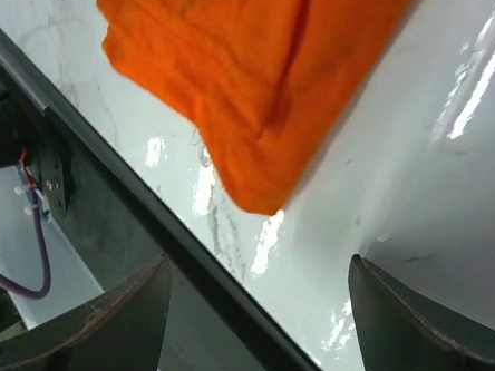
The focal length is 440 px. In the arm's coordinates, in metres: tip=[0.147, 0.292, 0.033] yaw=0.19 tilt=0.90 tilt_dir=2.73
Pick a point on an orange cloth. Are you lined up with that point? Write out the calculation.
Orange cloth: pixel (256, 36)
Where the gripper would land if it went straight down: (311, 242)
Error right in the picture: about -0.009 m
Error up in the picture: about 0.074 m
Picture right, in the arm's axes = (cos(yaw), sin(yaw)) = (cos(0.19), sin(0.19)) = (0.982, 0.189)
Picture up, in the arm's axes = (-sin(yaw), cos(yaw)) = (-0.189, 0.982)
Move = error right * picture right + error up * picture up = -0.009 * (0.982, 0.189) + 0.074 * (-0.189, 0.982) = (-0.023, 0.071) m
New position = tip + move = (0.147, 0.292) + (-0.023, 0.071) = (0.124, 0.363) m
Length of the move = sqrt((-0.023)^2 + 0.071^2) = 0.075 m
Lined up (within 0.02 m)? 0.075 >= 0.02, so no
